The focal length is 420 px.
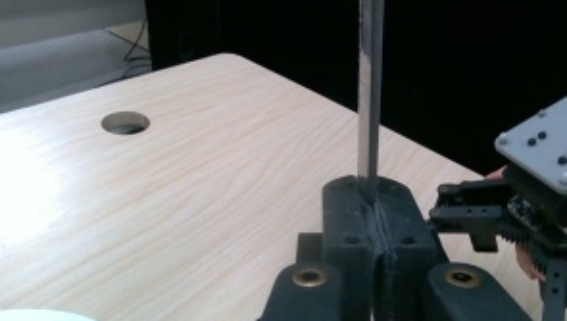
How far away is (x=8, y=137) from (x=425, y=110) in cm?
85.4

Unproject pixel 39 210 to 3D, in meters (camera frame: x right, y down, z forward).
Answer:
(-0.202, 0.042, 0.363)

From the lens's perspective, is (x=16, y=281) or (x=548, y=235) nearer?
(x=548, y=235)

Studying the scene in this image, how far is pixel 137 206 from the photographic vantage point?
382mm

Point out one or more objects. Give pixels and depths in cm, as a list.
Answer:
- handle (369,70): 8.8 cm

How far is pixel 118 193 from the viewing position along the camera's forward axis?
1.288 feet

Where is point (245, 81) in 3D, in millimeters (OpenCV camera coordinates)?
(-53, -111, 608)

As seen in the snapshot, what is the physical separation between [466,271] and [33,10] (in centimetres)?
174.0

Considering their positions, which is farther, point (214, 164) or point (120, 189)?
point (214, 164)

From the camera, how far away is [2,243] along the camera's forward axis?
1.088ft

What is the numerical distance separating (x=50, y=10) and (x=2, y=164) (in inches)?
53.42

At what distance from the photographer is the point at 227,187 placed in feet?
1.379

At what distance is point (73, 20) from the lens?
161.5 cm

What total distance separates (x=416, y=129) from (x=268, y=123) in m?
0.635

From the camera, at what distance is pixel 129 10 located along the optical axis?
1.768m

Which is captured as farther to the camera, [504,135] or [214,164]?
[214,164]

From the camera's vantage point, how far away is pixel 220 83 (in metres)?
0.592

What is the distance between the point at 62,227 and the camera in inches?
13.84
